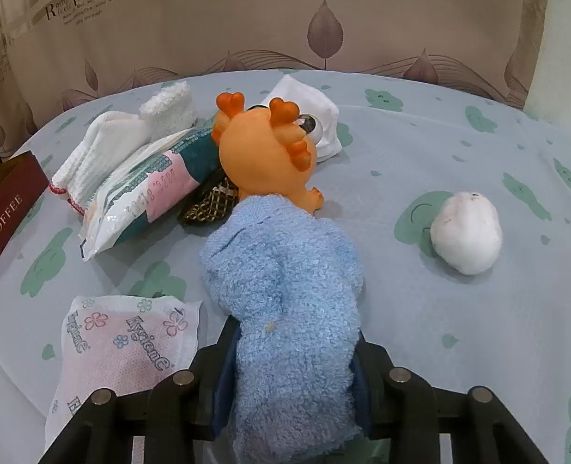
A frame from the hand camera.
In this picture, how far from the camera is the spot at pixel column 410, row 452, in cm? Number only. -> 4.4
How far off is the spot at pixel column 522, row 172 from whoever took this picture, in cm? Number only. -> 19.7
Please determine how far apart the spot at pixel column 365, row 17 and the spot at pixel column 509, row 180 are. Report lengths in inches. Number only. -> 11.2
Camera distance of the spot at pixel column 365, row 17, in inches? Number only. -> 11.7
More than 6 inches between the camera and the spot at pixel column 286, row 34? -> yes
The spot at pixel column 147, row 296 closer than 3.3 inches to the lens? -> no
